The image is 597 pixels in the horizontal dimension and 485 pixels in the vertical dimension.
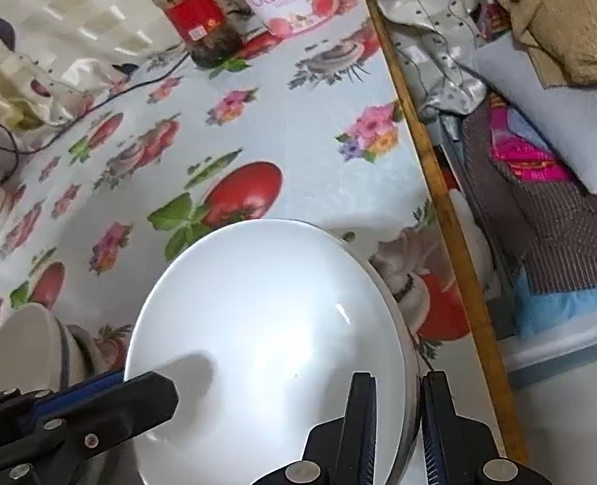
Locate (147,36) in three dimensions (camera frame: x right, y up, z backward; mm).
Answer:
(-243, 310, -591)

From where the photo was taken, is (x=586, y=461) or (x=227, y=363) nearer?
(x=227, y=363)

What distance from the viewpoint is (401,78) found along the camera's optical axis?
0.30 meters

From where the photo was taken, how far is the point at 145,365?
160mm

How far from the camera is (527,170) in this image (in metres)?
0.50

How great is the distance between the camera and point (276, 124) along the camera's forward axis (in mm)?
347

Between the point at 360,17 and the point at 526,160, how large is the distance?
28.4 centimetres

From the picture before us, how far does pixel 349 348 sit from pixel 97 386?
0.10 m

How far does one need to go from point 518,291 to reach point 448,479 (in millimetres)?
470

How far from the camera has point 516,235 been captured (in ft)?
1.61

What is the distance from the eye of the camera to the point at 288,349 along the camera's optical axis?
0.17 meters

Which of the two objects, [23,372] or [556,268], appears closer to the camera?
[23,372]

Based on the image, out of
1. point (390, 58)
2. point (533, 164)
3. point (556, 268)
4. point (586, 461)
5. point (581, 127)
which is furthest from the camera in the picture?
point (586, 461)

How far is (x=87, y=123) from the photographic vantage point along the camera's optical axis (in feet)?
2.04

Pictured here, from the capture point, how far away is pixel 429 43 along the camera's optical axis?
0.55 meters

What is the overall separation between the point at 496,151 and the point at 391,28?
221mm

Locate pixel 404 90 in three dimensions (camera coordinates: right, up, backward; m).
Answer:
(0.071, 0.107, -0.289)

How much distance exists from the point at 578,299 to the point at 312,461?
0.48m

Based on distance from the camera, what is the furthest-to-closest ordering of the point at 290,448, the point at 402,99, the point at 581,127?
the point at 581,127, the point at 402,99, the point at 290,448

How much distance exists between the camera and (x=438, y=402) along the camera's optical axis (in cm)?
9.6

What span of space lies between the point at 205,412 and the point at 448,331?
0.362ft

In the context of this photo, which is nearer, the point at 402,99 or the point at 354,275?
the point at 354,275

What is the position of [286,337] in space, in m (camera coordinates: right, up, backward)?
(-0.005, -0.037, -0.169)
